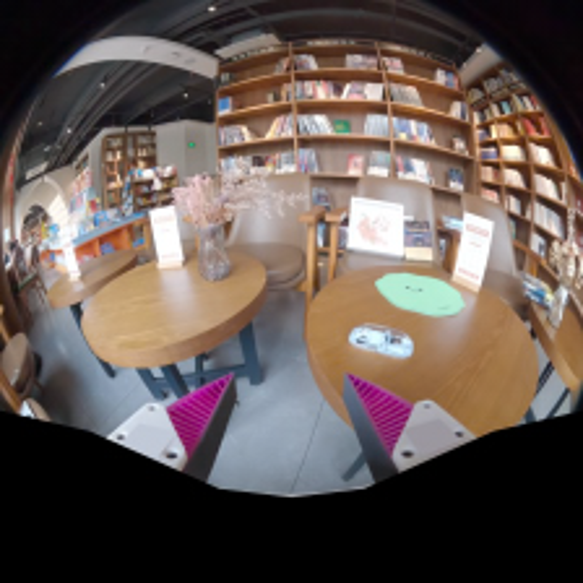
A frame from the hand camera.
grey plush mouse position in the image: Not visible.
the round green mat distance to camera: 51 cm.
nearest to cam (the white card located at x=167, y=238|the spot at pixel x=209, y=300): The spot at pixel x=209, y=300.
